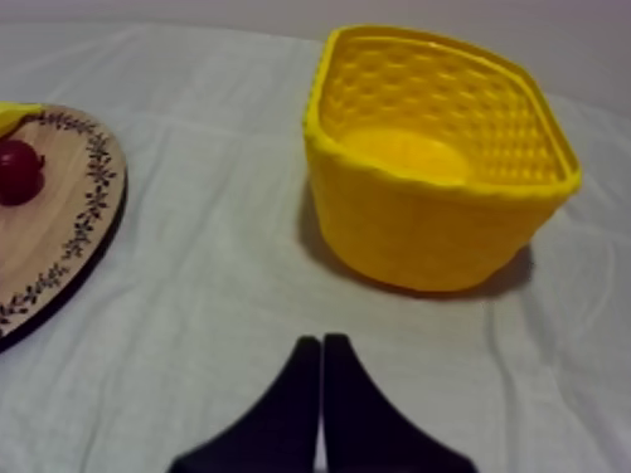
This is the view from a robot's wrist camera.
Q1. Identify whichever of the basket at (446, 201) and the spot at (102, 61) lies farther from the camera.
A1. Probably the spot at (102, 61).

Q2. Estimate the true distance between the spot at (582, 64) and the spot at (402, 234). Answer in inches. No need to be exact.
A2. That's roughly 18 inches.

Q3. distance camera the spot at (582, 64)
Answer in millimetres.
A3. The spot at (582, 64) sits about 555 millimetres away.

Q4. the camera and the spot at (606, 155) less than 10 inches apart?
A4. No

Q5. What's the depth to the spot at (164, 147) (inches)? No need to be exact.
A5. Its depth is about 17 inches.

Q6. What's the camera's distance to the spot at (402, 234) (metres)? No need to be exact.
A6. About 0.29 metres from the camera.

